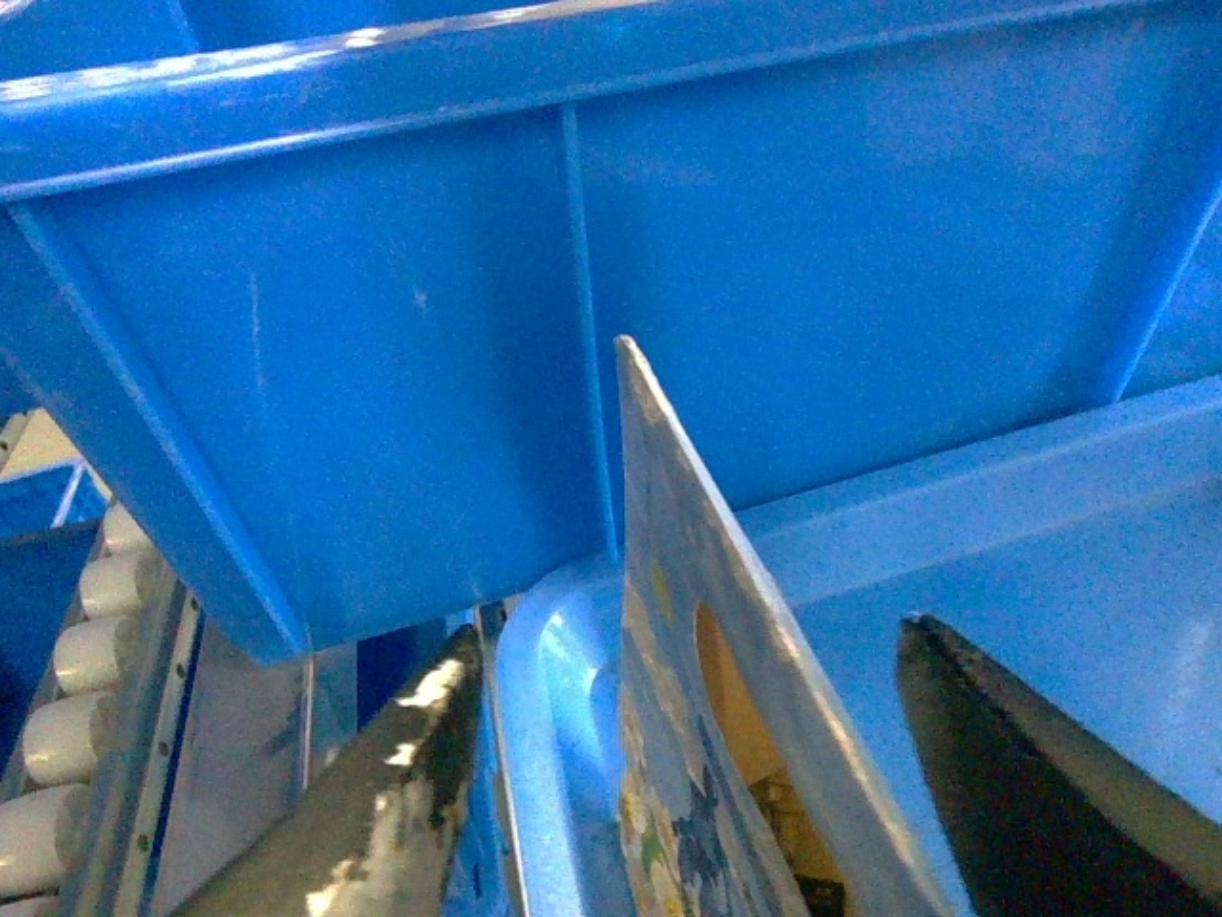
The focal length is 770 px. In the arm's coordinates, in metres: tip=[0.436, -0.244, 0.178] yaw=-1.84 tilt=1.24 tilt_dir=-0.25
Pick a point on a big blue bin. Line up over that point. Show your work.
Big blue bin: pixel (888, 234)
Spot straight below the gripper: (699, 748)
Error right in the image ≈ 0.060 m
Error up in the image ≈ 0.133 m
Image right, in the arm's axes = (cos(yaw), sin(yaw)) = (cos(-1.84), sin(-1.84)) = (-0.266, -0.964)
Image up, in the arm's axes = (-sin(yaw), cos(yaw)) = (0.964, -0.266)
Move = error right · image right + error up · image up = 0.060 · (-0.266, -0.964) + 0.133 · (0.964, -0.266) = (0.112, -0.093) m
Goal = tip + move = (0.436, -0.244) + (0.112, -0.093) = (0.548, -0.337) m
Length of the move = √(0.112² + (-0.093)²) = 0.146 m
Already lined up (within 0.02 m)? 0.146 ≥ 0.02, so no
